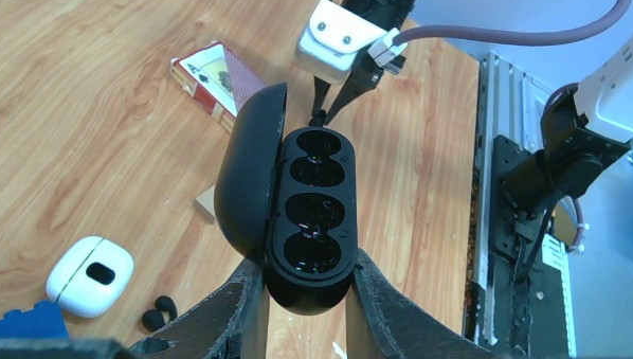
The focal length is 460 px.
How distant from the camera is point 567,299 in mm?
518

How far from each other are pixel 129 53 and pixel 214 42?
83 mm

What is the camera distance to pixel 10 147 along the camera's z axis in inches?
13.70

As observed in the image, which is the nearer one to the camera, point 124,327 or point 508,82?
point 124,327

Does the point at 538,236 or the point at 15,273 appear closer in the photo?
the point at 15,273

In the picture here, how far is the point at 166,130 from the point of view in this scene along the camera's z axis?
1.369 ft

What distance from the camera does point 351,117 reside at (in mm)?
536

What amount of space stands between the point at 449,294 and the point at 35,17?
18.63 inches

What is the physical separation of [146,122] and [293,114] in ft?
0.508

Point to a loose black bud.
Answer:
[155, 316]

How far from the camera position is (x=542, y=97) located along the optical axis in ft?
2.531

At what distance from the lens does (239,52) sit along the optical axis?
51.6 cm

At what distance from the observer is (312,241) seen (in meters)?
0.121

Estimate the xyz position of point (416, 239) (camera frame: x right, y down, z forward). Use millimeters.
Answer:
(104, 63, 473)

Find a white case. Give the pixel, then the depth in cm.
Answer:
(90, 275), 29.9 cm

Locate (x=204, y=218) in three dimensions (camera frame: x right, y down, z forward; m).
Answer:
(-0.094, 0.033, 0.384)

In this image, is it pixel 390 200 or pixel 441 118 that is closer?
pixel 390 200

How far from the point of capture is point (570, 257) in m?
0.566

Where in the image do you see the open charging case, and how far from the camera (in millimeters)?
[313,209], 131 millimeters

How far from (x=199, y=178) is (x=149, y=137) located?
5.8 cm
